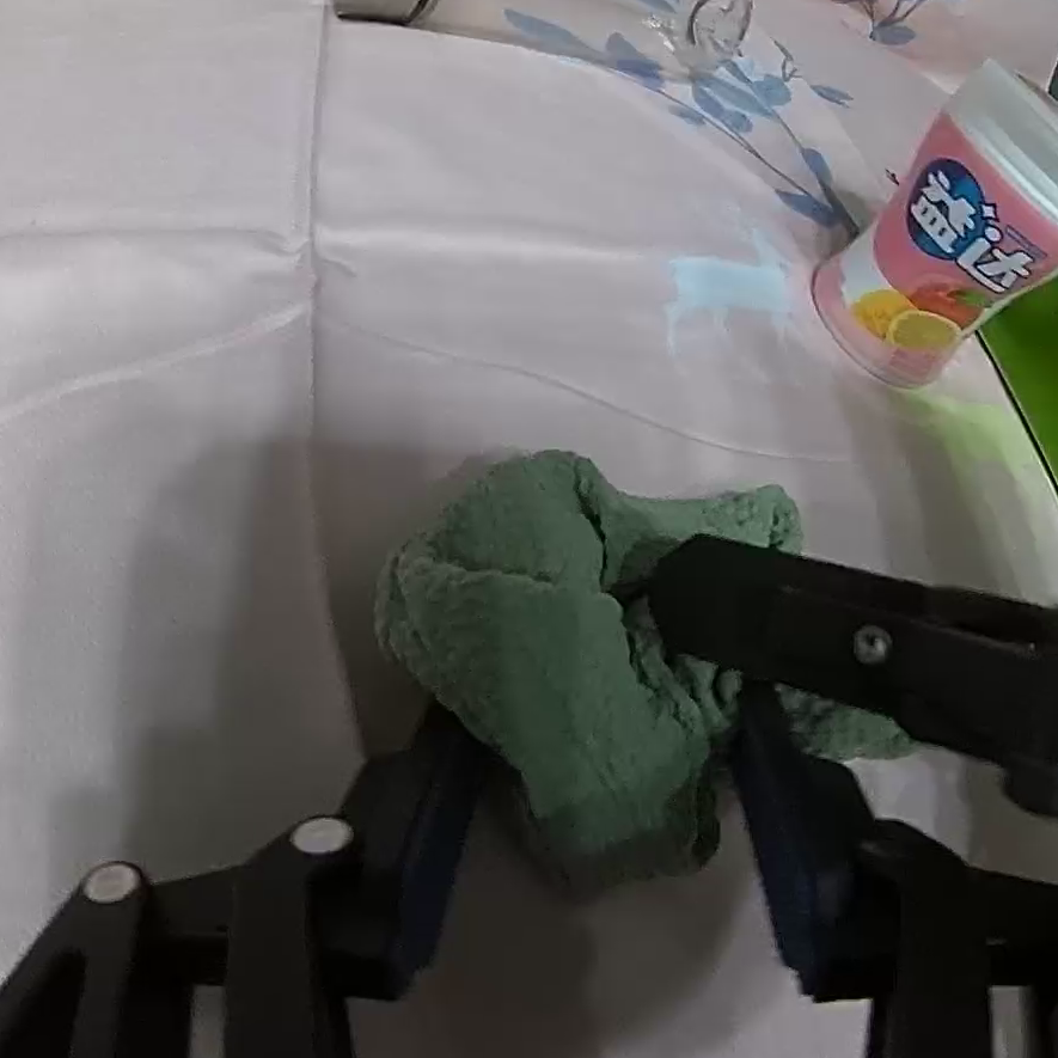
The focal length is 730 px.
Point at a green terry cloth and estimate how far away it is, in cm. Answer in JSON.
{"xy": [513, 609], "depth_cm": 10.1}
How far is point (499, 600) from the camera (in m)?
0.102
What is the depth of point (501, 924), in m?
0.104
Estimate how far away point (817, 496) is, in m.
0.184
